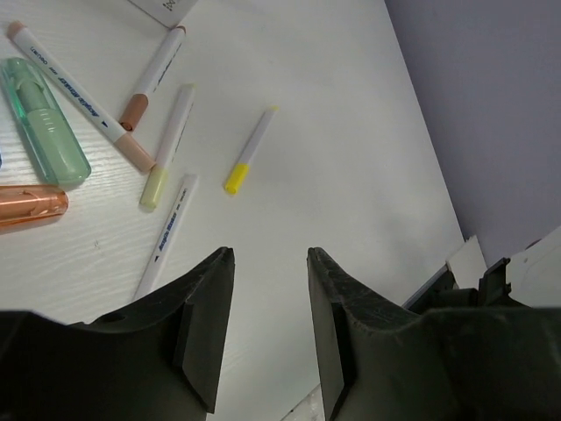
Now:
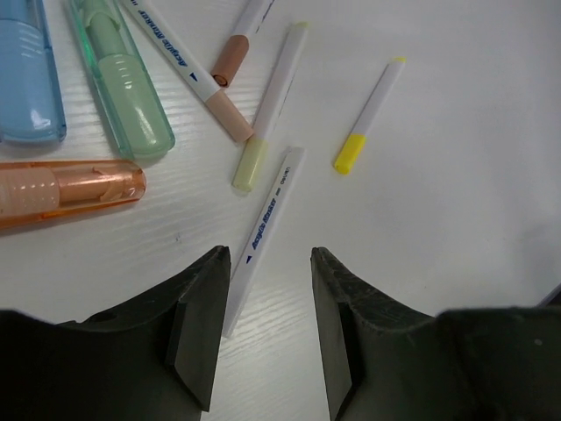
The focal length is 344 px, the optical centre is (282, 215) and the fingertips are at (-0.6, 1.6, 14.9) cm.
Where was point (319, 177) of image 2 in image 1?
[212, 196]
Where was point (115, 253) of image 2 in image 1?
[43, 256]
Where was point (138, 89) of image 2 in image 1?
[59, 133]
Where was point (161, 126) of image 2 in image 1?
[80, 160]
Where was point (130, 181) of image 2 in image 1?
[55, 200]
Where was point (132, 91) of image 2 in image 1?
[55, 135]
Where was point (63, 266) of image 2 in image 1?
out of view
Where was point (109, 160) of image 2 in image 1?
[37, 185]
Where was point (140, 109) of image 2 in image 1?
[62, 147]
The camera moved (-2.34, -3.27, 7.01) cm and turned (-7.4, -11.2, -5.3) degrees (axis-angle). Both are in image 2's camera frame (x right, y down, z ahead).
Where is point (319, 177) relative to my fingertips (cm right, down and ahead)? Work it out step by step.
Match in image 1: (212, 196)
Lens distortion: small
Without the rotation = (212, 196) rotated by (7.4, 11.2, 5.3) degrees = (284, 148)
Shift in x = 284 - 319 = -35 px
Pixels from centre = 284 - 282 = 2 px
Depth = (focal length * move right - pixels from centre * move ahead) / shift = (344 * (-2.34) - 2 * 7.01) / (-35) = (-804.96 - 14.02) / (-35) = -818.98 / (-35) = 23.4 cm
Right of the camera = (x - centre x) * depth / focal length = (319 - 282) * 23.4 / 344 = 2.5 cm
Down from the camera = (y - centre y) * depth / focal length = (177 - 215) * 23.4 / 344 = -2.6 cm
Offset = (right, down, depth) - fingertips = (2.5, -2.6, 23.4) - (-0.6, 1.6, 14.9) = (3.1, -4.2, 8.5) cm
Would closing now pinch that exact spot? no
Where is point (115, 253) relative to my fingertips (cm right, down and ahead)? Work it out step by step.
Match in image 1: (43, 256)
Lens distortion: small
Without the rotation = (43, 256) rotated by (7.4, 11.2, 5.3) degrees = (132, 192)
Shift in y = 192 - 253 = -61 px
Pixels from centre = 192 - 215 = -23 px
Depth = (focal length * move down - pixels from centre * move ahead) / shift = (344 * (-3.27) - (-23) * 7.01) / (-61) = (-1124.88 - (-161.23)) / (-61) = -963.65 / (-61) = 15.8 cm
Right of the camera = (x - centre x) * depth / focal length = (115 - 282) * 15.8 / 344 = -7.7 cm
Down from the camera = (y - centre y) * depth / focal length = (253 - 215) * 15.8 / 344 = 1.7 cm
Offset = (right, down, depth) - fingertips = (-7.7, 1.7, 15.8) - (-0.6, 1.6, 14.9) = (-7.1, 0.1, 0.9) cm
Would closing now pinch that exact spot? no
